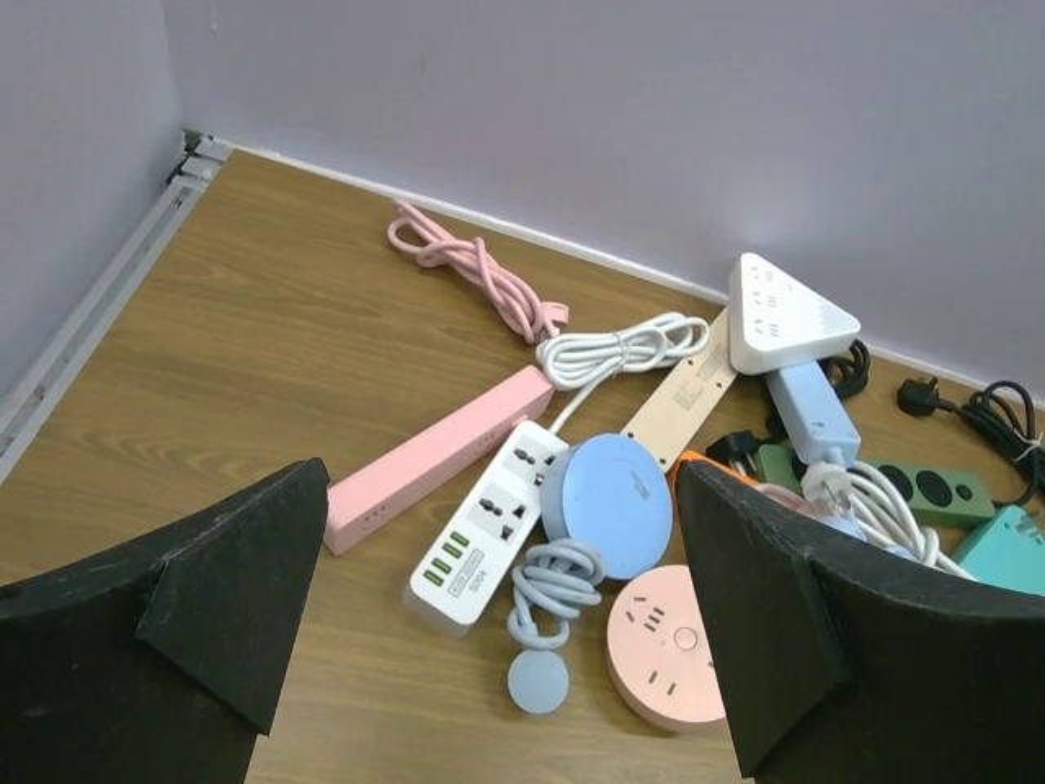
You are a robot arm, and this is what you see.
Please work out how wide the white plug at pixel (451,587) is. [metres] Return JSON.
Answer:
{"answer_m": 0.048}
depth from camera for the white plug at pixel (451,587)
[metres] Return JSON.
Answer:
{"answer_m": 0.395}
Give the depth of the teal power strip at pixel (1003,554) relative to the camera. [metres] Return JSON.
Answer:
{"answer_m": 0.553}
